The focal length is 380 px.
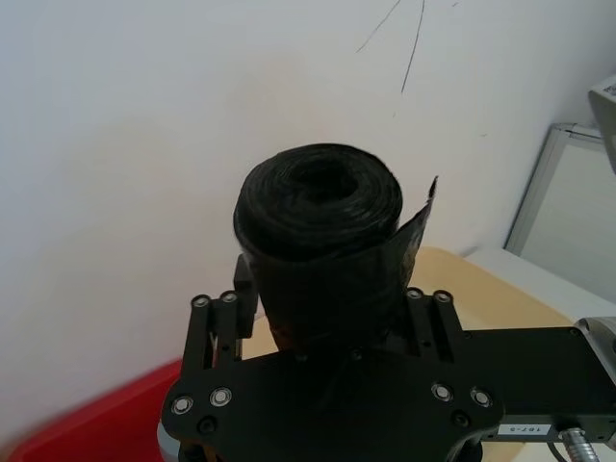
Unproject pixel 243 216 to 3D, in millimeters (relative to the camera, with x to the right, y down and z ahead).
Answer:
(-18, -5, 108)

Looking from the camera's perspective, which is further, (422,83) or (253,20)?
(422,83)

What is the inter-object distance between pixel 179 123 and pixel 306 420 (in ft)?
0.774

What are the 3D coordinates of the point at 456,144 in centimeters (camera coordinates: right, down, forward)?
(21.7, -12.7, 54.8)

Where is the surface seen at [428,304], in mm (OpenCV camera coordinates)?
(49, 29, 151)

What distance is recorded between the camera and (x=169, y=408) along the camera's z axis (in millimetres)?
103

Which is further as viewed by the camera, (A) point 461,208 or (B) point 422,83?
(A) point 461,208

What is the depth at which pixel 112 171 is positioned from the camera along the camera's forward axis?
0.257m

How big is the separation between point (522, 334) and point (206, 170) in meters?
0.244

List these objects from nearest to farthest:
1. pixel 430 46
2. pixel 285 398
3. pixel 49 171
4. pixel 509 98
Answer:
pixel 285 398 → pixel 49 171 → pixel 430 46 → pixel 509 98

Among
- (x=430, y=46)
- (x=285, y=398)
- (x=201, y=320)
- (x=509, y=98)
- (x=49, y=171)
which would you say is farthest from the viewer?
(x=509, y=98)

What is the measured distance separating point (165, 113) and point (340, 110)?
0.581 feet

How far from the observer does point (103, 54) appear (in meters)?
0.225

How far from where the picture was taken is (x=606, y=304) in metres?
0.722

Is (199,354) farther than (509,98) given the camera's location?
No

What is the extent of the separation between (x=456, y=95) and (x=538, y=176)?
43.9 cm

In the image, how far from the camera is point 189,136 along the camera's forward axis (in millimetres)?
283

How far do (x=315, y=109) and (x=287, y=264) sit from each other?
0.927ft

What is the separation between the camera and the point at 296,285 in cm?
10.4

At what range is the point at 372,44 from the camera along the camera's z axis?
0.359 meters

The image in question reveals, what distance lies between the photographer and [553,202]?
0.803 metres

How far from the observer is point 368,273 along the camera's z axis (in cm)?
10.4

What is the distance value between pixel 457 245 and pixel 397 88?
412 mm
